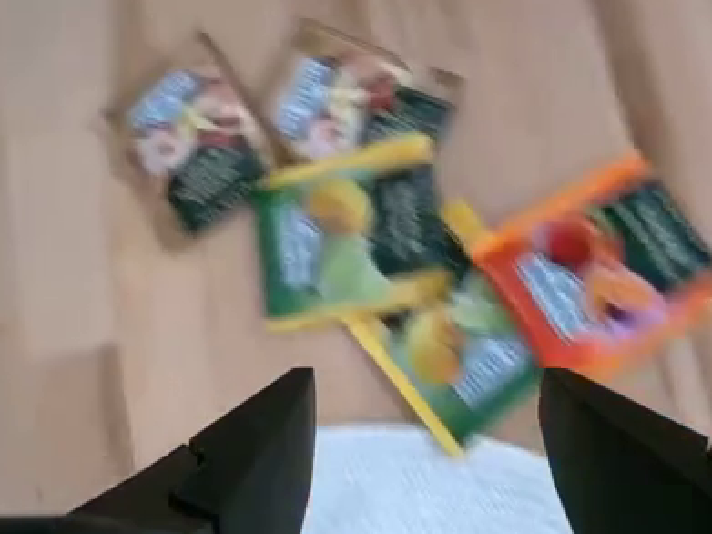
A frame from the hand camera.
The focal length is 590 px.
With x increasing rightward in the image, would sorting the list [the orange packet at (600,263), the brown cinnamon-apple tea packet at (354,97)] by descending x leave it unchanged?
a: no
b: yes
b
If x increases rightward in the image, is the image x of the green packet at (348,206) minus the image x of the orange packet at (600,263) negative or positive?
a: positive
b: negative
b
If a gradient fades the image to black at its top edge, which of the brown cinnamon-apple tea packet at (354,97) or the green packet at (348,206) would be dimmed more?
a: the brown cinnamon-apple tea packet
b: the green packet
a
